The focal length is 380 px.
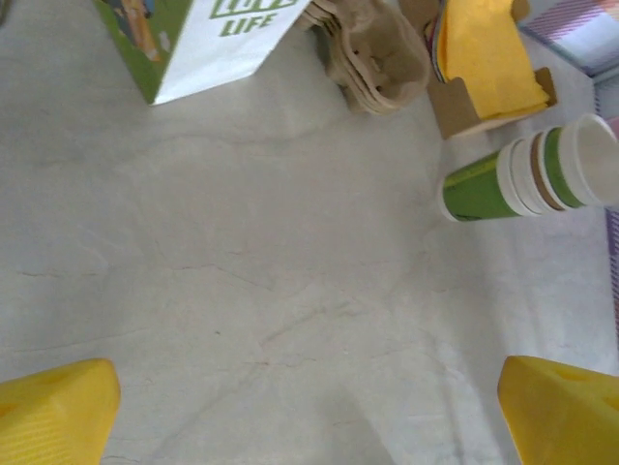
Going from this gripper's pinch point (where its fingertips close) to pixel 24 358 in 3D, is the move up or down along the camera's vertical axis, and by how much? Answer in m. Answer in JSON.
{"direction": "down", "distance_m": 0.052}

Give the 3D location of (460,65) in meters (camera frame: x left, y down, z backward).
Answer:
(-0.206, -0.220, -0.494)

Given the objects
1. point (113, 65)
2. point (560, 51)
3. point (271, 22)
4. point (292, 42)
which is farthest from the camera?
point (560, 51)

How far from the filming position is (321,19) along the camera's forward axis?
1.235ft

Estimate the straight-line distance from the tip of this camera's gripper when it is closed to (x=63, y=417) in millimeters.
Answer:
52

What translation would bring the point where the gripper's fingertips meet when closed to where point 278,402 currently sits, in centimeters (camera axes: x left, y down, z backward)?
(2.5, 11.9, -25.4)

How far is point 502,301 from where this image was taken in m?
0.525

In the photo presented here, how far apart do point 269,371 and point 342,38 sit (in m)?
0.324

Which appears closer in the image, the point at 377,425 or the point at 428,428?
the point at 377,425

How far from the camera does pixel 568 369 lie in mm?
81

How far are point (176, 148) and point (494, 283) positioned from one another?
445 millimetres

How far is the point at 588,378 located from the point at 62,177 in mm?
330

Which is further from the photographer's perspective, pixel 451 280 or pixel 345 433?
pixel 451 280

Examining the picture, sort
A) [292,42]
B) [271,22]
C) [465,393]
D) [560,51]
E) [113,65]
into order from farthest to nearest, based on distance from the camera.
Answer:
[560,51] > [465,393] > [292,42] > [113,65] > [271,22]

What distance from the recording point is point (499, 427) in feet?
1.595

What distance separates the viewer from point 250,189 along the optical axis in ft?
1.191

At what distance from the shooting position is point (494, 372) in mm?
498

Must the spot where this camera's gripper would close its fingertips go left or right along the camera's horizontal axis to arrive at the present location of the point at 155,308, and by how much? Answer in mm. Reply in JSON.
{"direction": "left", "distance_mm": 121}

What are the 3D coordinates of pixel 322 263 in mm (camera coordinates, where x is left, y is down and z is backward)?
(-19, 30, -391)

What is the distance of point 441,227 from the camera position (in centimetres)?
48.6

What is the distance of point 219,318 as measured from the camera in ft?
1.087

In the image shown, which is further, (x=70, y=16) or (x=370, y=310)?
(x=370, y=310)

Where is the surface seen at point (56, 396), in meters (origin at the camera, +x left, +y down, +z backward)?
(0.048, 0.031, -0.072)

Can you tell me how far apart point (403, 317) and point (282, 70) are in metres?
0.303

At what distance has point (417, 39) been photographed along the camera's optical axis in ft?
1.366

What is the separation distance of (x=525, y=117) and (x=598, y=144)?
9.57 inches

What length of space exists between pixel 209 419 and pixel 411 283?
0.263m
